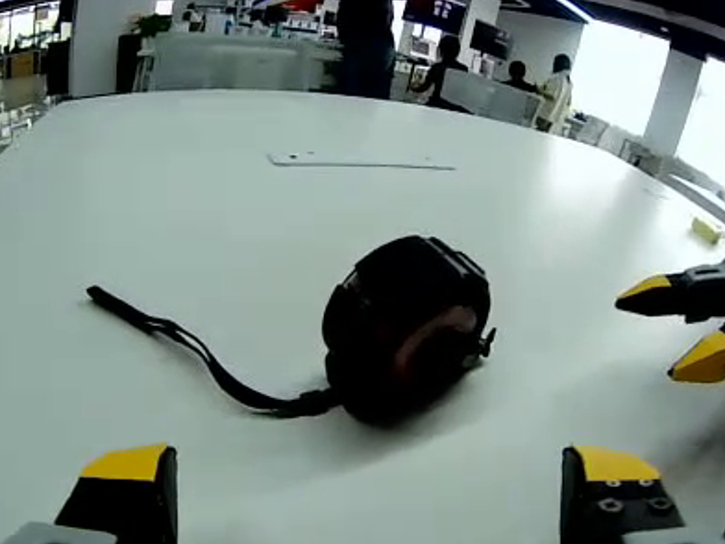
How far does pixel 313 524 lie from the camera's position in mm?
142

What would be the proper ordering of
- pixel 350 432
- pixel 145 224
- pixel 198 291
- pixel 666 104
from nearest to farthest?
1. pixel 350 432
2. pixel 198 291
3. pixel 145 224
4. pixel 666 104

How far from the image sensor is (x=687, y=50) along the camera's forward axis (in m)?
3.502

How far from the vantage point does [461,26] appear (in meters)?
3.204

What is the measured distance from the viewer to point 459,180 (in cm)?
56.7

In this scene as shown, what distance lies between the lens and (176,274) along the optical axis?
0.264 meters

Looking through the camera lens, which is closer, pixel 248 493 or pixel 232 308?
pixel 248 493

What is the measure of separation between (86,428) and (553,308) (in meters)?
0.358

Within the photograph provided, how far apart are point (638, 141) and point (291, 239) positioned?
245.29 inches

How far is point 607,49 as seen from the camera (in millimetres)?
4646

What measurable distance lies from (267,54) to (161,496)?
113.1cm

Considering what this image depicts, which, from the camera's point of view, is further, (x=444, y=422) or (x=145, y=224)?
(x=145, y=224)

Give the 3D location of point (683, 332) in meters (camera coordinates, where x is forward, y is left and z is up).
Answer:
(0.326, -0.360, -0.068)

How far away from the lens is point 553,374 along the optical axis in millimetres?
245

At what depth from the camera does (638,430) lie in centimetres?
20.6

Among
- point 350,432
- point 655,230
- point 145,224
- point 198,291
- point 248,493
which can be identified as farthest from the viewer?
point 655,230

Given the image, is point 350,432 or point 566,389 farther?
point 566,389

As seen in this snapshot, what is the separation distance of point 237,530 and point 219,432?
0.172 ft

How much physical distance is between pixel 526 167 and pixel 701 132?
5500mm

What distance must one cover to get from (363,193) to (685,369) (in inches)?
14.61

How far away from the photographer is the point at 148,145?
1.591ft

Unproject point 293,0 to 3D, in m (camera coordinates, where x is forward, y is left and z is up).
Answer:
(5.440, 1.264, 4.628)

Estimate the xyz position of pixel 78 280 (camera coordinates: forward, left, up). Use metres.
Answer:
(0.234, 0.212, -0.006)
